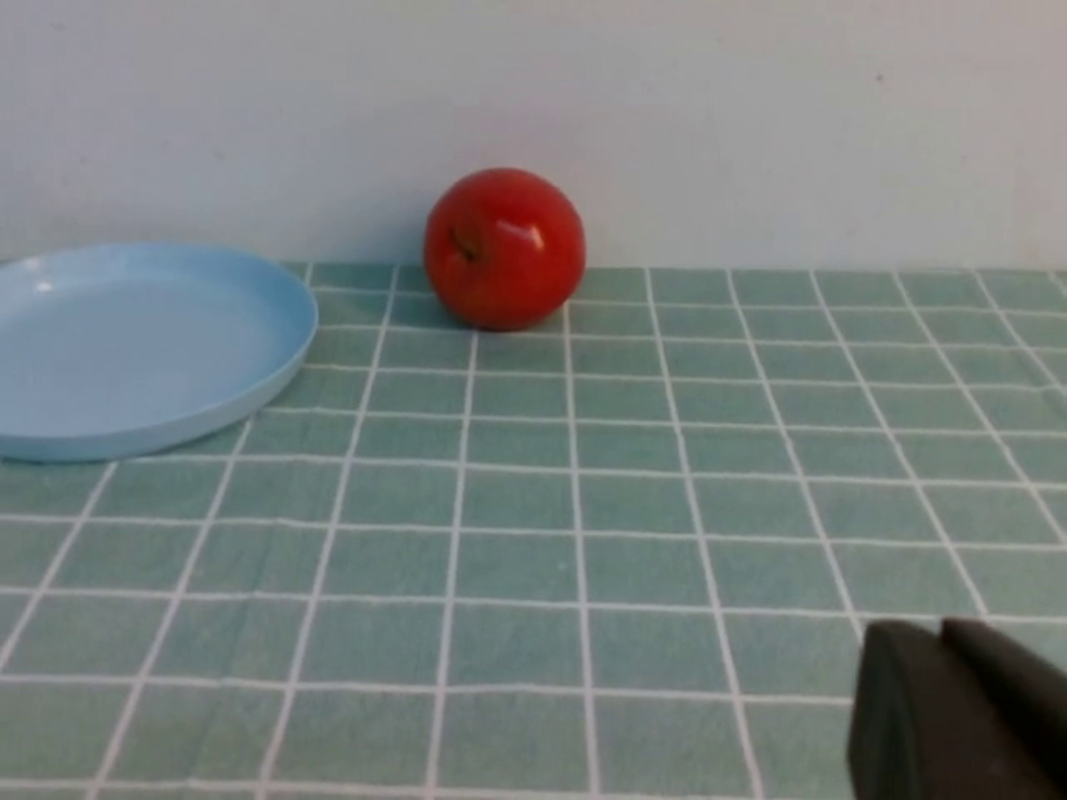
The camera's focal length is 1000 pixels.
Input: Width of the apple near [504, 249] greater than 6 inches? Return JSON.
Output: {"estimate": false}
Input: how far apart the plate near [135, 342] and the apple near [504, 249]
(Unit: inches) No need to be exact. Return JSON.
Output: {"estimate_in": 7}
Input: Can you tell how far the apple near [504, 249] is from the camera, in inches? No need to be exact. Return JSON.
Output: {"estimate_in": 18}
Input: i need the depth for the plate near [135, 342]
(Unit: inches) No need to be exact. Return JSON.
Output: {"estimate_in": 18}
